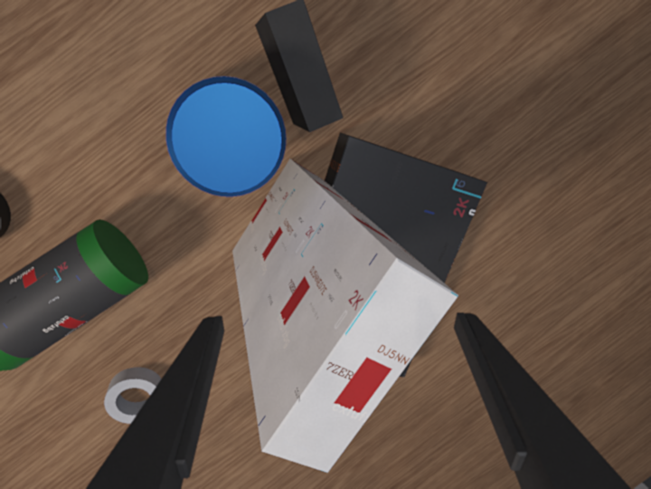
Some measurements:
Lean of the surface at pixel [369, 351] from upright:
90 deg
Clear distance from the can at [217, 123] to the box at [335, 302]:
0.027 metres
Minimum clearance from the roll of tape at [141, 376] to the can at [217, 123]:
0.210 metres
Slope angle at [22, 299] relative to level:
32 deg
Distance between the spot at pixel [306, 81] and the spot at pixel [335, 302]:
0.182 metres
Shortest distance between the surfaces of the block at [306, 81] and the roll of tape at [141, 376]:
0.274 metres
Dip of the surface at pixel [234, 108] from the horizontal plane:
0 deg
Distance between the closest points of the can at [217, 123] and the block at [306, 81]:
0.019 metres
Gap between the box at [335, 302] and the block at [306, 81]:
0.030 metres
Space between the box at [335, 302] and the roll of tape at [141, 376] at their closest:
0.147 metres
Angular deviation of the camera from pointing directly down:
25 deg
